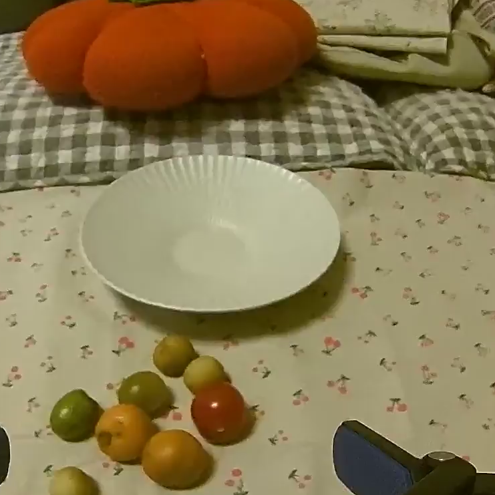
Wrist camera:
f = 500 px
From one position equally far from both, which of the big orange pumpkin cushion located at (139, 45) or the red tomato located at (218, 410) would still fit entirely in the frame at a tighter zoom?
The red tomato.
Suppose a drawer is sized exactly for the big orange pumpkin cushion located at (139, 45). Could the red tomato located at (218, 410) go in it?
Yes.
